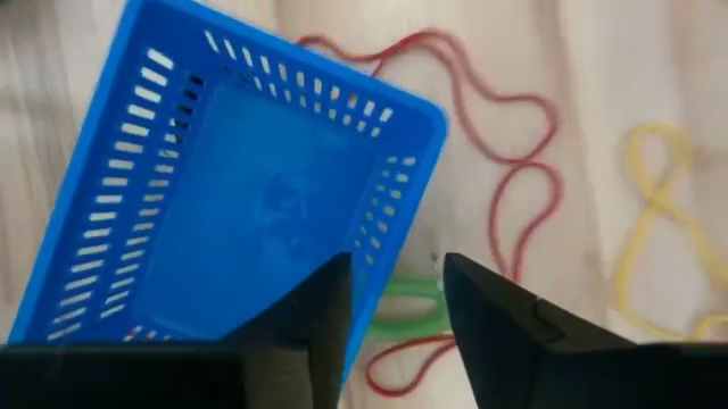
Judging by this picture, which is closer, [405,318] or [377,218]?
[377,218]

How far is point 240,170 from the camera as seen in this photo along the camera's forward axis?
183mm

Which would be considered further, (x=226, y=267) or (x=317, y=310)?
(x=226, y=267)

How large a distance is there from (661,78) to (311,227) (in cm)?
18.2

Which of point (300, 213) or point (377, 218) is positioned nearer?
point (377, 218)

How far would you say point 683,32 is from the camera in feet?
0.560

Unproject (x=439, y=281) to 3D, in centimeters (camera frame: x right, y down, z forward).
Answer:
(3.6, 3.6, 18.3)

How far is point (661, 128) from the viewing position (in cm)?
17.3

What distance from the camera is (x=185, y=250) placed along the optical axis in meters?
0.186

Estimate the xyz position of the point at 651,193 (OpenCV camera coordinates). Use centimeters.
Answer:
(13.6, -0.7, 17.5)

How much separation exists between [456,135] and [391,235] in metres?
0.078

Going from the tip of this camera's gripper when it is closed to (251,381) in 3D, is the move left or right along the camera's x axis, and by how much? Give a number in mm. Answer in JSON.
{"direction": "left", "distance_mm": 22}

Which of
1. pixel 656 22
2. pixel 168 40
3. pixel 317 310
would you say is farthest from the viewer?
pixel 656 22

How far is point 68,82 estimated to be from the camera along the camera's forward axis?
0.190m

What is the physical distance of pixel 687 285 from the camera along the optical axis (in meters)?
0.176

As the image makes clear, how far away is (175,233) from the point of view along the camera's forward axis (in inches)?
7.31

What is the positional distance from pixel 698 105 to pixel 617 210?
61 mm

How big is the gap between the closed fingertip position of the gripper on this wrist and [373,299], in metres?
0.022

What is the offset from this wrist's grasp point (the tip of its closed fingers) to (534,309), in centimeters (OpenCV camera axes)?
(2.1, 0.0, -4.1)

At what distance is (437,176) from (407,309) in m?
0.067

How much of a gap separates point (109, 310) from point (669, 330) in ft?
0.870

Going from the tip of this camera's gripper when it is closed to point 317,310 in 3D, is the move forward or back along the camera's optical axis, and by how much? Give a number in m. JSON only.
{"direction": "back", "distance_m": 0.039}

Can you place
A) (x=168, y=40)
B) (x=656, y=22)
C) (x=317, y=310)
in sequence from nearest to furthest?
(x=317, y=310), (x=168, y=40), (x=656, y=22)

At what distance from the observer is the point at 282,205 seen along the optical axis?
7.24 inches

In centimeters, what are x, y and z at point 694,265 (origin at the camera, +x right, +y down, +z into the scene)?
(15.7, 2.7, 17.5)

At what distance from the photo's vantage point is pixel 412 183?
0.403ft

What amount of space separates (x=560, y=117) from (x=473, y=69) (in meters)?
0.047
